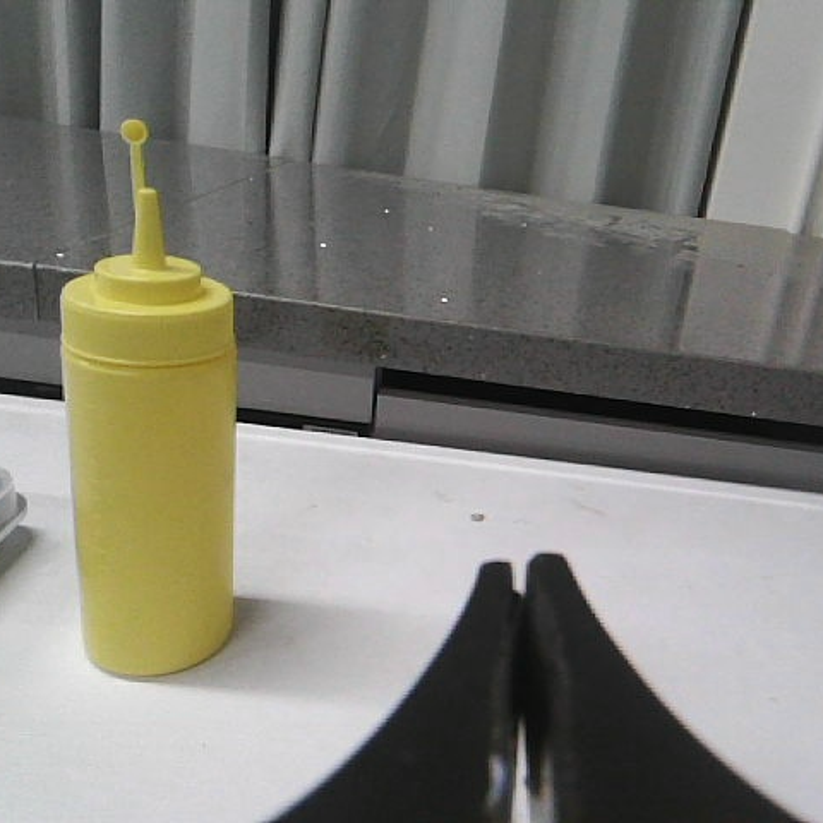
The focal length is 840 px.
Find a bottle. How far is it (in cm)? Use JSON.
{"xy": [146, 324], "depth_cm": 30.2}
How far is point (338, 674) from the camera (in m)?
0.38
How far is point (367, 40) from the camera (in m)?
1.09
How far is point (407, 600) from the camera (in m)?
0.43
